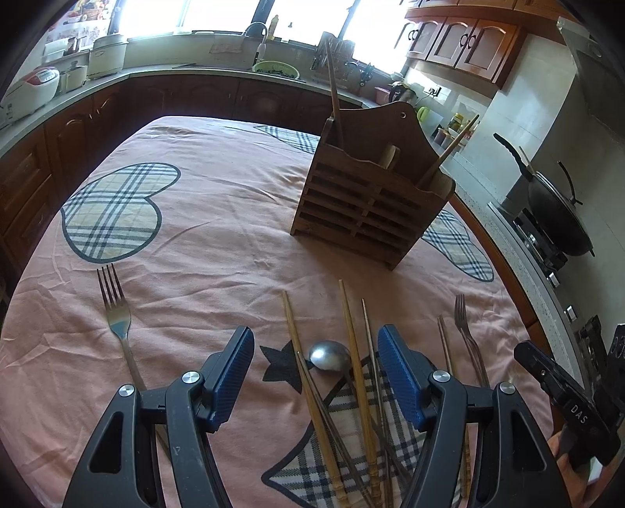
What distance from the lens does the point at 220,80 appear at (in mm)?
935

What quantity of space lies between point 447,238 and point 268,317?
0.38 m

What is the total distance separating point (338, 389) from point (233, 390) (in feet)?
0.41

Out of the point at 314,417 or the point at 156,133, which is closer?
the point at 314,417

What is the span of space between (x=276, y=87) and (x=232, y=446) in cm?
145.6

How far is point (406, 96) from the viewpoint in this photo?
1.19m

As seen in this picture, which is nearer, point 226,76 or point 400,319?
point 400,319

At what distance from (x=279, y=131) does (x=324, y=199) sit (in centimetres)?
38.1

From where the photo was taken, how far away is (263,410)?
15.3 cm

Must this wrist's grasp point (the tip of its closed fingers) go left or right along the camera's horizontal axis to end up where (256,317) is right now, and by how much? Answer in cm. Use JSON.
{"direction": "left", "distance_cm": 5.1}

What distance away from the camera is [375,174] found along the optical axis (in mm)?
217

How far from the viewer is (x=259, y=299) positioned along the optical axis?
21.3 cm

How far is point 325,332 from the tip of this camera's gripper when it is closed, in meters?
0.09

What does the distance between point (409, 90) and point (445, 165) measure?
3.064 feet

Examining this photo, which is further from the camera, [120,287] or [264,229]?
[264,229]

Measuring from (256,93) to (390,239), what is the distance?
4.215ft

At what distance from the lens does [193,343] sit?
0.537ft

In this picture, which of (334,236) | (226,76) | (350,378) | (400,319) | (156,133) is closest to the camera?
(350,378)

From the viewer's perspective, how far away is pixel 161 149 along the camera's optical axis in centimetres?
32.4

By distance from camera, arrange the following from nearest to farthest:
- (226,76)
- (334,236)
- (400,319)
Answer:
(400,319) → (334,236) → (226,76)

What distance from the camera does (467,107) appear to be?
1013mm

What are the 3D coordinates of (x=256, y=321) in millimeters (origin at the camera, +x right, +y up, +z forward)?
(-51, -45, 197)

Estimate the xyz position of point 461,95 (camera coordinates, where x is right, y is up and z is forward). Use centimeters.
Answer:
(94.1, 111.7, 104.8)

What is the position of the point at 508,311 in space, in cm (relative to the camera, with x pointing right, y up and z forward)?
(35.5, -8.2, 33.6)

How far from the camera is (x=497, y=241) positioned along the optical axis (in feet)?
1.53

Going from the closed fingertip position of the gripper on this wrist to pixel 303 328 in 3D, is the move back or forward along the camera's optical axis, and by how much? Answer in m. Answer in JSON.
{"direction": "forward", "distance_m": 0.078}

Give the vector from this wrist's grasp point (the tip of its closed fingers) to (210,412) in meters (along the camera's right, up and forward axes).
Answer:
(-0.035, -0.013, -0.067)
